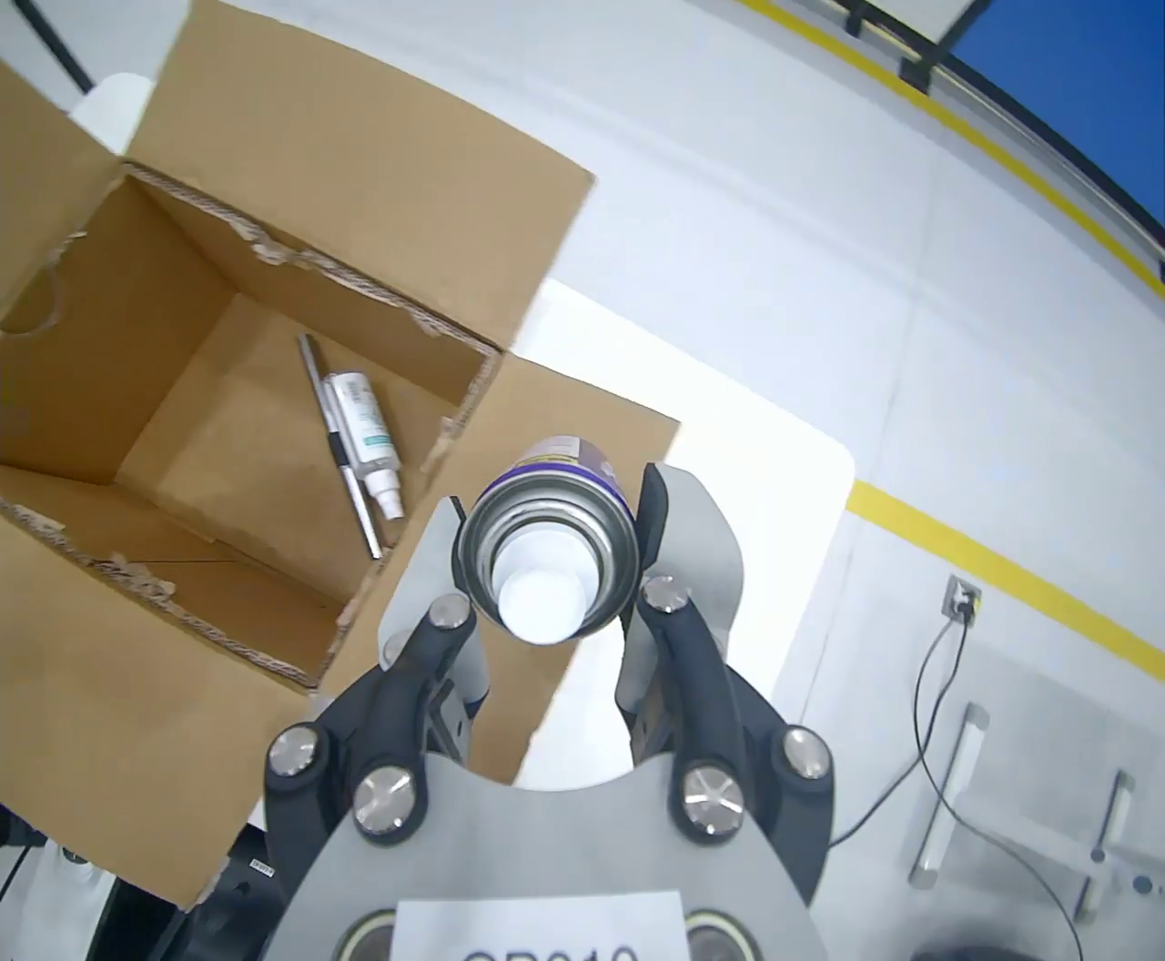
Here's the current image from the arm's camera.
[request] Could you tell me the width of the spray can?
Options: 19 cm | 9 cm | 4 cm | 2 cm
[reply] 4 cm
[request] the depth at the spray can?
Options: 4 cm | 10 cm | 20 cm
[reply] 10 cm
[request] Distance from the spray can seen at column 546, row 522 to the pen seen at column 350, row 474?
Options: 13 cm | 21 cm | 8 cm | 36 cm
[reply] 36 cm
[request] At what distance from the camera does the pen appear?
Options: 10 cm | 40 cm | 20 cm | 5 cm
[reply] 40 cm
